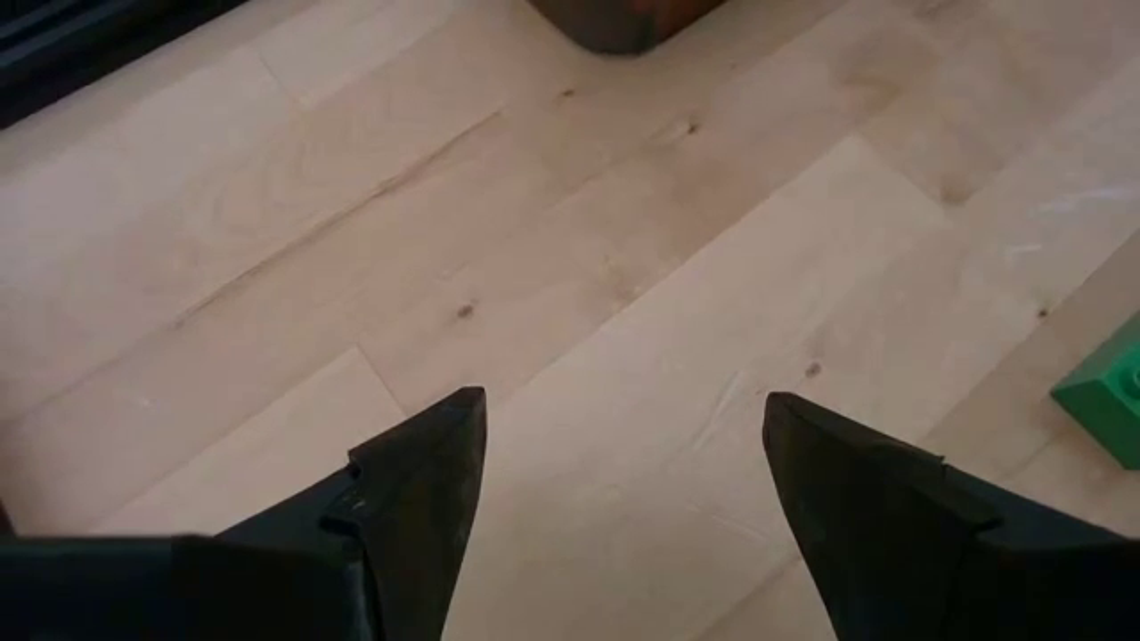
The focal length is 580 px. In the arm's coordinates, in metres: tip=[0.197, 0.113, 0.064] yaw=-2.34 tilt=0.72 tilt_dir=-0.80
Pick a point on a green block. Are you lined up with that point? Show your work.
Green block: at (1110, 385)
Spot straight below the gripper: (600, 479)
Error right in the image: about 0.155 m
Error up in the image: about 0.024 m
Image right, in the arm's axes = (cos(yaw), sin(yaw)) = (cos(-2.34), sin(-2.34)) = (-0.696, -0.718)
Image up, in the arm's axes = (-sin(yaw), cos(yaw)) = (0.718, -0.696)
Move = error right * image right + error up * image up = 0.155 * (-0.696, -0.718) + 0.024 * (0.718, -0.696) = (-0.091, -0.128) m
Goal = tip + move = (0.197, 0.113) + (-0.091, -0.128) = (0.106, -0.015) m
Distance to move = sqrt((-0.091)^2 + (-0.128)^2) = 0.157 m
Lined up (within 0.02 m)? 0.157 >= 0.02, so no
